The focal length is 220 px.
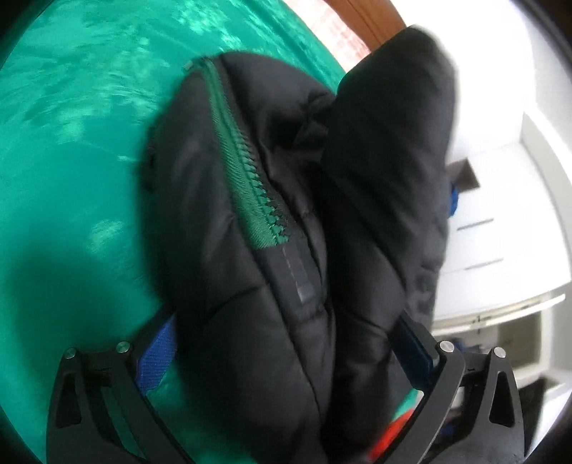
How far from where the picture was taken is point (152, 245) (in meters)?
0.112

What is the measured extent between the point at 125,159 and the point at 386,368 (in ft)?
0.624

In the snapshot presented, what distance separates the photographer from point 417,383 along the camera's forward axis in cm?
6.5

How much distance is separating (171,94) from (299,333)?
0.192 m

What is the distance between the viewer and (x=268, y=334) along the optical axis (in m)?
0.076

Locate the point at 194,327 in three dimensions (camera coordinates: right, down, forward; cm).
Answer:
(-4.0, 4.1, 8.8)

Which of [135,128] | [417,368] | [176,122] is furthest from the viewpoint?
[135,128]

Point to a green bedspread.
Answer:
(71, 160)

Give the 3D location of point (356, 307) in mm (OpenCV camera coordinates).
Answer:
(33, 31, 92)

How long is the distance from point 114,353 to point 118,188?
0.091 metres

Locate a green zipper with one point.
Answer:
[246,171]

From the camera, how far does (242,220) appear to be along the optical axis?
8.4 cm

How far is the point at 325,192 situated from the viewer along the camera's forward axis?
10.5cm

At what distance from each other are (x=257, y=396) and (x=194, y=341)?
39 mm

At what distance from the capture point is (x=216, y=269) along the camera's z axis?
3.17 inches

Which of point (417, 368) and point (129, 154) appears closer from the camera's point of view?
point (417, 368)

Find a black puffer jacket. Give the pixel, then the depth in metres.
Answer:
[272,285], 0.080 metres

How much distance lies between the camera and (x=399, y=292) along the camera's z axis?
91 mm

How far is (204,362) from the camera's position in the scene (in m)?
0.082

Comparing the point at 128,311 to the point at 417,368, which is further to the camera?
the point at 128,311
